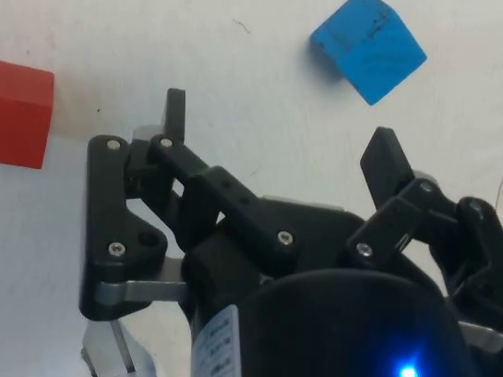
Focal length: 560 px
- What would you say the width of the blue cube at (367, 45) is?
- about 0.068 m
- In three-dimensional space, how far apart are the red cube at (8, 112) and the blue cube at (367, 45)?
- about 0.234 m
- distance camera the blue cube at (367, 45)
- about 0.371 m
